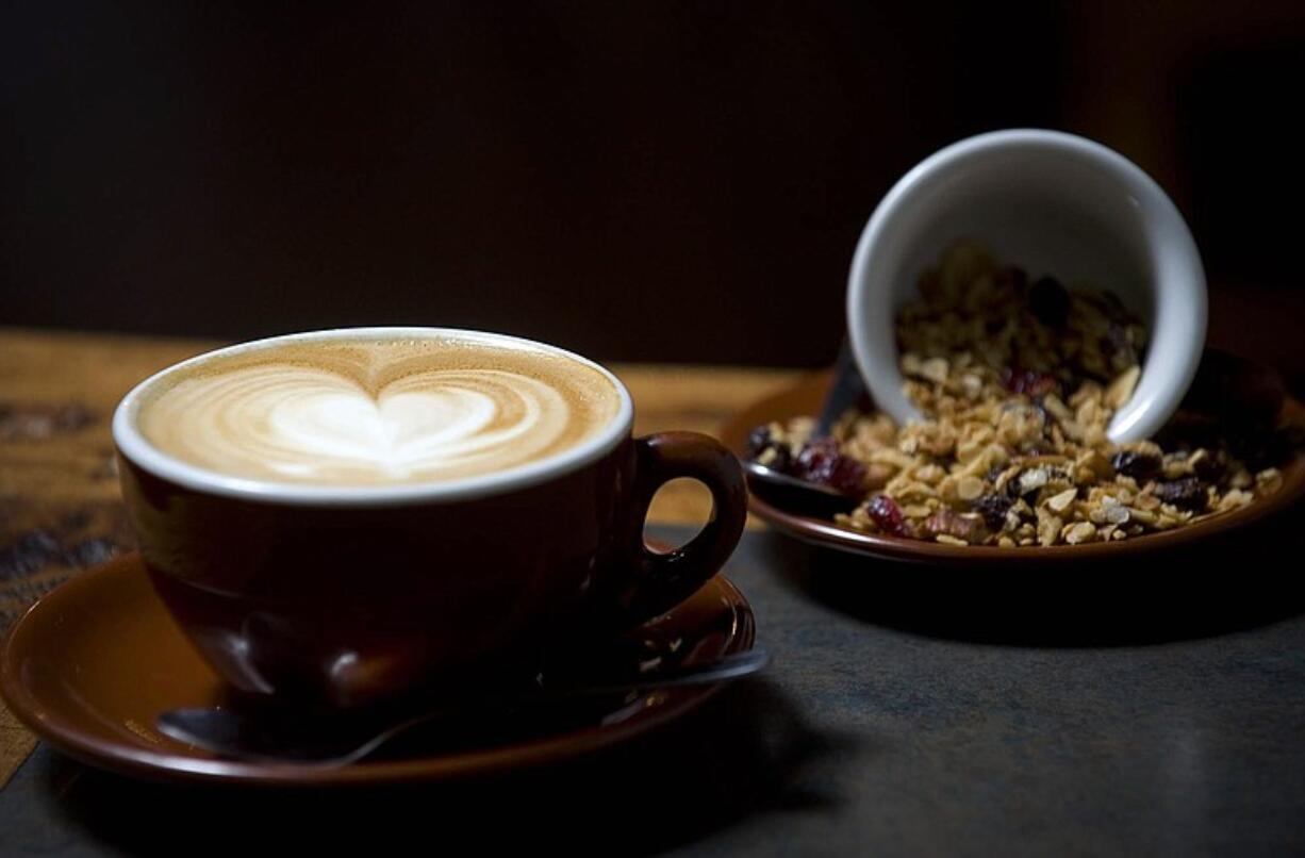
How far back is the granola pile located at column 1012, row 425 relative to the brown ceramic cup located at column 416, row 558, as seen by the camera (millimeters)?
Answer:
153 mm
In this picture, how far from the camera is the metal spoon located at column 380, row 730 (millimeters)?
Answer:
471 mm
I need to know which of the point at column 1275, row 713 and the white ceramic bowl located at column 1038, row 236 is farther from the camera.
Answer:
the white ceramic bowl located at column 1038, row 236
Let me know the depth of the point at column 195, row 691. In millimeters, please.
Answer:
501 mm
